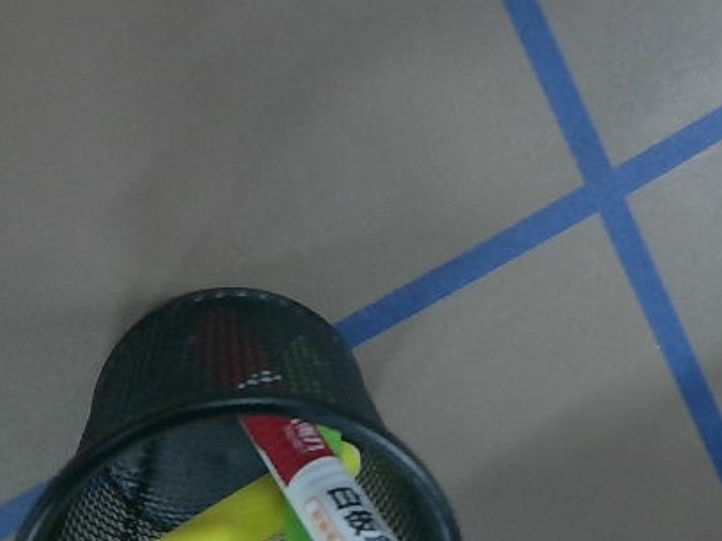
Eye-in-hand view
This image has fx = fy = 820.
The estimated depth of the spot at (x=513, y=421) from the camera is 25.8 centimetres.
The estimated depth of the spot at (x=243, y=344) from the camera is 19.1 centimetres.
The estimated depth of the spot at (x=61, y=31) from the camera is 21.4 centimetres.
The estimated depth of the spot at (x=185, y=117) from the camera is 22.3 centimetres.
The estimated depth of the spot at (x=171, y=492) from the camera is 23.3 centimetres.
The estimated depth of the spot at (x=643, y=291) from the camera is 25.5 centimetres.
